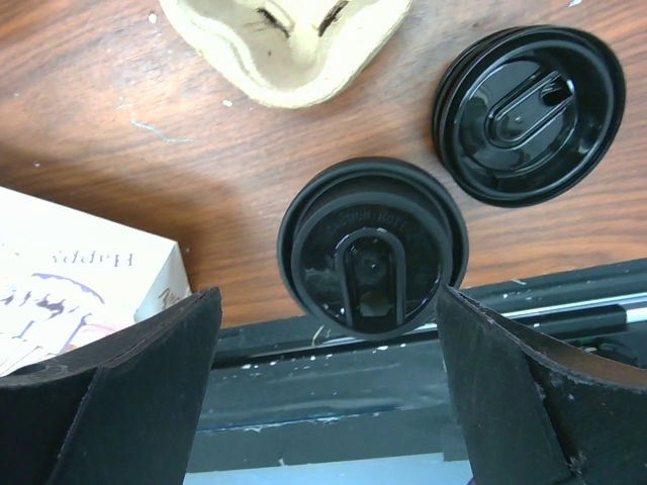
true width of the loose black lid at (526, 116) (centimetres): 9.4
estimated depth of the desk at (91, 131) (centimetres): 27.2
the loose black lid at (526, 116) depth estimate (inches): 8.4
